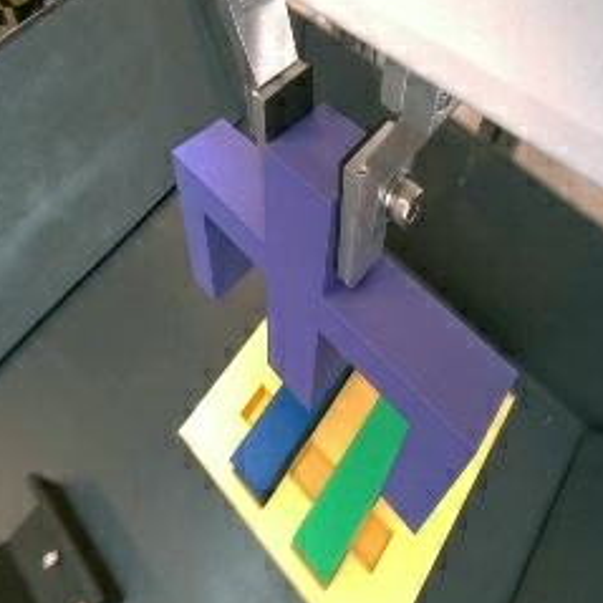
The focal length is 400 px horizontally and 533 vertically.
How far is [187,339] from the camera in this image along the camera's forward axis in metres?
0.470

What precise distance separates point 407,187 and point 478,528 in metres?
0.371

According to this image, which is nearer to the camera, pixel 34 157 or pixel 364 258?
pixel 364 258

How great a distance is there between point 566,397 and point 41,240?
0.619m

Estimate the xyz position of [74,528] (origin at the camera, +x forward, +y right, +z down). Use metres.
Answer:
(0.373, -0.220, 0.165)

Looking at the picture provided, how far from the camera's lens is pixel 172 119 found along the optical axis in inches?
21.52

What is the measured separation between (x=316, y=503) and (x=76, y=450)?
0.278 m

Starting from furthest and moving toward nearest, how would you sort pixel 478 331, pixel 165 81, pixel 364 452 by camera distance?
pixel 165 81, pixel 478 331, pixel 364 452

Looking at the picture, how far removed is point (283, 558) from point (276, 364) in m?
0.203

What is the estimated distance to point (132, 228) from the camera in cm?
52.7

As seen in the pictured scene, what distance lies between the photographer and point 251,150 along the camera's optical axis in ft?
0.585

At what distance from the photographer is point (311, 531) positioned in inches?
12.41

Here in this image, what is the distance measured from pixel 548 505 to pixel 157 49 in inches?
24.52

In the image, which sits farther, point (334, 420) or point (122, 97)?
point (122, 97)

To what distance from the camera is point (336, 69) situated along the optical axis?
0.447 meters

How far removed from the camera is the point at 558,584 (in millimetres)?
342

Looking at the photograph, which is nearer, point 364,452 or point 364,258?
point 364,258

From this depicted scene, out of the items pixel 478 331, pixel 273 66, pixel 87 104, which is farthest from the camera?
pixel 87 104

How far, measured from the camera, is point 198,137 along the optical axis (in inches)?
7.12

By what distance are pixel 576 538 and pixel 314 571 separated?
0.243 metres

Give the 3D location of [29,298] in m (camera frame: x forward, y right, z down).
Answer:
(0.470, -0.330, -0.002)

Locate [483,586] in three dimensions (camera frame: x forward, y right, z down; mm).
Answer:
(369, 172, 203)

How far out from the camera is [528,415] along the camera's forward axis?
1.403ft
